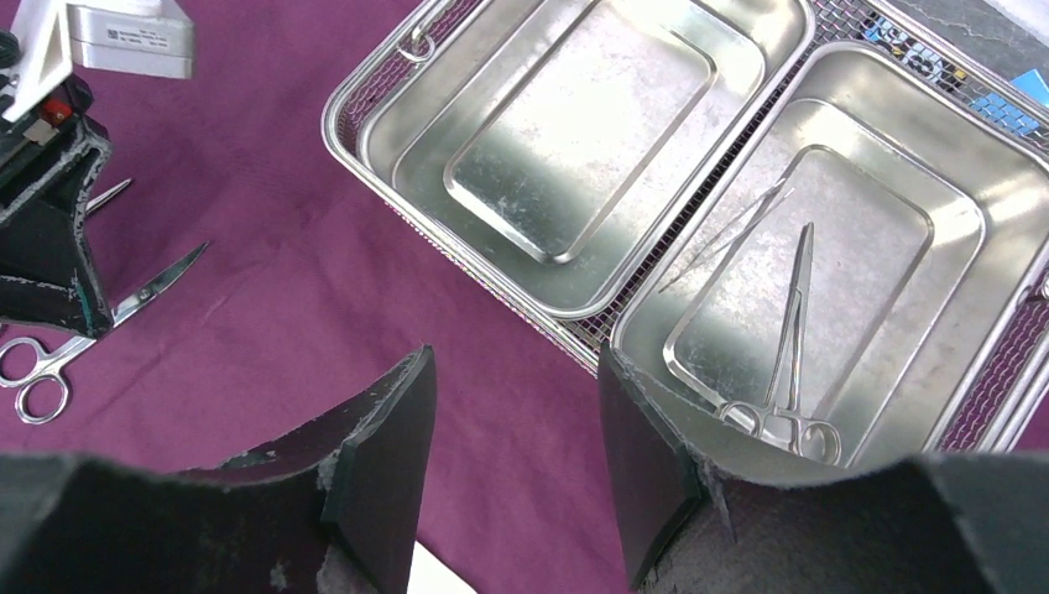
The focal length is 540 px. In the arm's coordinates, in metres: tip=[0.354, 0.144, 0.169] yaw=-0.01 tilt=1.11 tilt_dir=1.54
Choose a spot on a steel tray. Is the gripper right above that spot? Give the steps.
Steel tray: at (372, 149)
Where the gripper would land: (508, 390)
Offset right in the picture: about -0.073 m
Offset up in the picture: about 0.124 m
Picture right, in the arm's axes = (cos(yaw), sin(yaw)) = (cos(-0.01), sin(-0.01)) = (1.000, -0.010)
Picture up, in the arm's axes = (-sin(yaw), cos(yaw)) = (0.010, 1.000)
Move = offset right * picture right + offset up * picture up = -0.073 * (1.000, -0.010) + 0.124 * (0.010, 1.000) = (-0.072, 0.125) m
Goal = tip + move = (0.354, 0.144) + (-0.072, 0.125) = (0.282, 0.269) m
Distance to move = sqrt((-0.072)^2 + 0.125^2) = 0.144 m
Lined up (within 0.02 m)? 0.144 >= 0.02, so no
